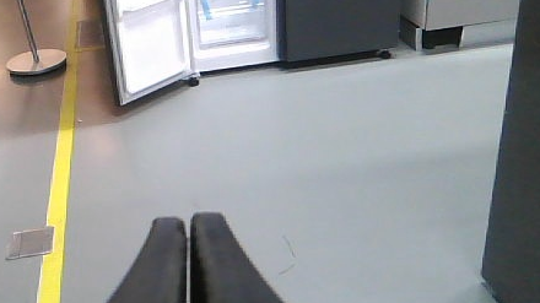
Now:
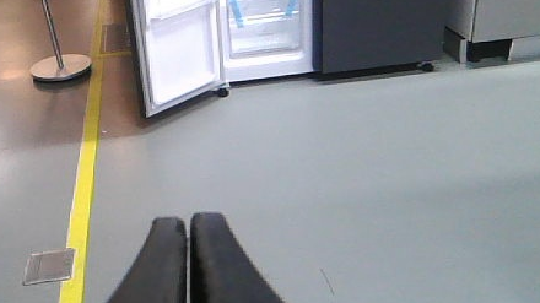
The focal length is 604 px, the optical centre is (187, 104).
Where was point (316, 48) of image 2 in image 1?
[280, 38]
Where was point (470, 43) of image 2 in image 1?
[424, 31]
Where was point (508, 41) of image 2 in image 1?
[459, 28]
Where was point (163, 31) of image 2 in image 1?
[135, 22]
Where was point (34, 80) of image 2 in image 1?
[11, 74]
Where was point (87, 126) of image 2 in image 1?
[64, 116]
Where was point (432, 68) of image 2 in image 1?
[390, 55]
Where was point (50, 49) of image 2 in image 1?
[26, 45]
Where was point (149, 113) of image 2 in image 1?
[122, 101]
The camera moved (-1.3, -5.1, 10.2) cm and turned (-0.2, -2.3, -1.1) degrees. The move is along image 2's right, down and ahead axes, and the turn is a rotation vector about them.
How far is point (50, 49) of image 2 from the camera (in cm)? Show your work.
Same point in image 1: (26, 45)
Lens distortion: small
Corrected for the turn = (26, 45) rotated by (0.2, 2.3, 1.1) degrees = (53, 41)
Parallax in y = 41 − 49 = -8 px, too small to triangulate
Estimated depth ≈ 294.8 cm
